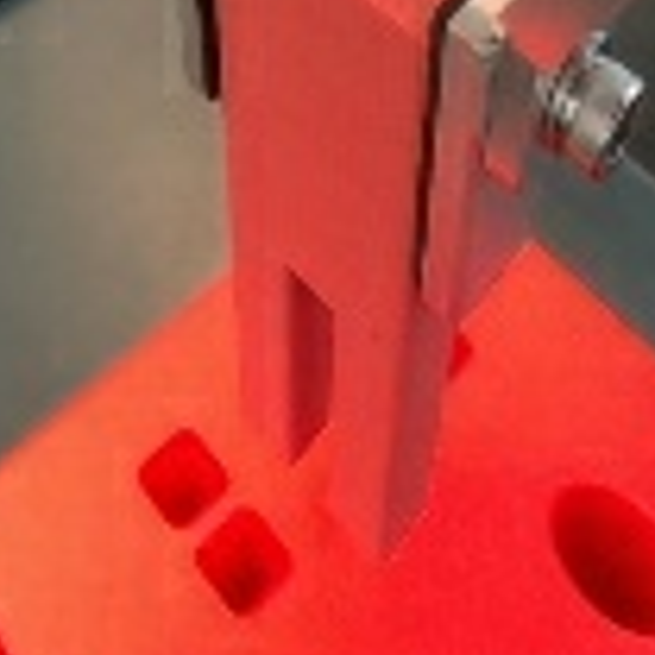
Which lies at a shorter distance from the camera: the point at (538,299) or the point at (437,40)? Answer: the point at (437,40)
For this image, determine the depth of the point at (248,40). Answer: approximately 13.6 centimetres
Guess how far the point at (469,267) is from the lens. Answer: approximately 12.9 centimetres
What's the distance to the point at (28,110) from the camera position? Answer: approximately 39.4 centimetres
